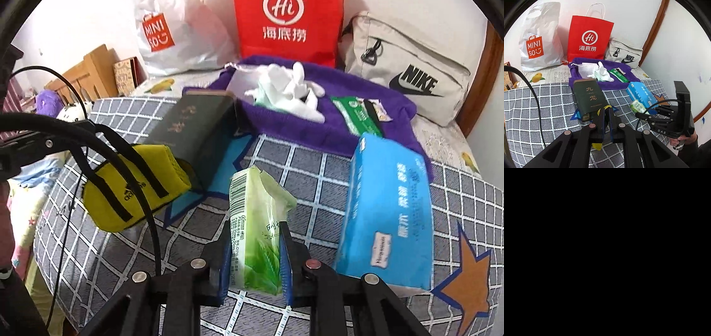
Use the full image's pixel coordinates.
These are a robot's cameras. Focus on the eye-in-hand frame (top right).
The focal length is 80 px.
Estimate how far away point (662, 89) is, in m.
0.530
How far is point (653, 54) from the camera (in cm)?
66.0
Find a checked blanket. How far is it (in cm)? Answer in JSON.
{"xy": [542, 103], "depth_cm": 19.9}
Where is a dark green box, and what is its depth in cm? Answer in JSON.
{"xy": [589, 97], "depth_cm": 21.4}
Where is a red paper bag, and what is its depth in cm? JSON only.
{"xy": [589, 38], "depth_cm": 35.2}
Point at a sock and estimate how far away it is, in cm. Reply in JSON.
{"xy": [596, 146], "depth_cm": 13.4}
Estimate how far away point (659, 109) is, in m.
0.195
